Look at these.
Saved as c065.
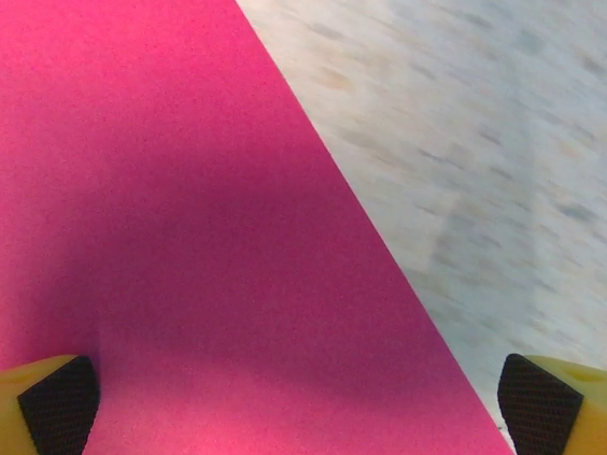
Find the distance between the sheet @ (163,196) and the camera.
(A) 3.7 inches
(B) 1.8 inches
A
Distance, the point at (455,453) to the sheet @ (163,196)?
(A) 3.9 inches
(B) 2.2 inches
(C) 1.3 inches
A
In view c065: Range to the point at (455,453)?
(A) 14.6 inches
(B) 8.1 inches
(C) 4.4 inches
C
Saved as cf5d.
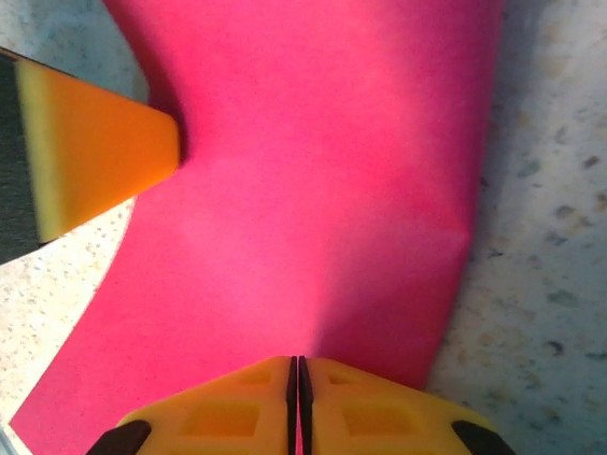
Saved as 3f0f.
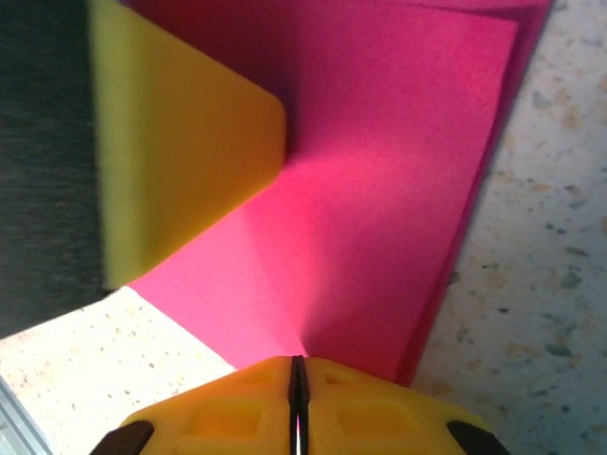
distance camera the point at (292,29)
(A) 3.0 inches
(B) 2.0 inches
A
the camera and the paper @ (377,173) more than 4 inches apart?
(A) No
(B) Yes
A
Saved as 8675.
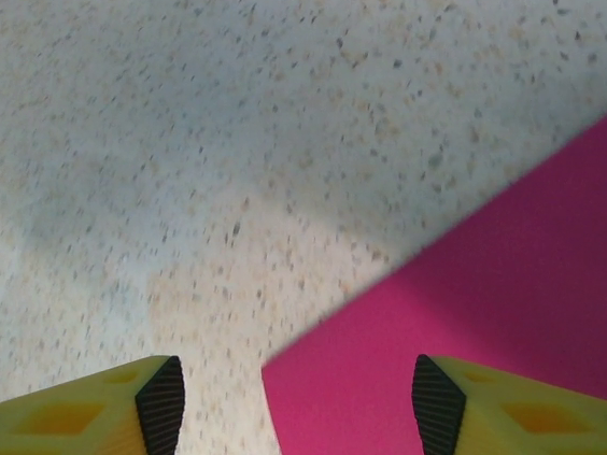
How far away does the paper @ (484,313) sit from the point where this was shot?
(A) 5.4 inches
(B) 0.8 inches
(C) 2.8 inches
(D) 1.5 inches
A
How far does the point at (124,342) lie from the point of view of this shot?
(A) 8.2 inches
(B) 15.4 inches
A
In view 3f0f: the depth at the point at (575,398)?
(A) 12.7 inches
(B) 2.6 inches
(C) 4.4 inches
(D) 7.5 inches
B
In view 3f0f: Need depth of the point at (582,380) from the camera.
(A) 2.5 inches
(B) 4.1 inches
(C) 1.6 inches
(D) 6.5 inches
A
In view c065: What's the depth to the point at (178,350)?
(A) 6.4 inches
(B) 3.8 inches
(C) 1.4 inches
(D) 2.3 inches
B
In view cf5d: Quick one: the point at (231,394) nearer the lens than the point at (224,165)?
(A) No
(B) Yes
B
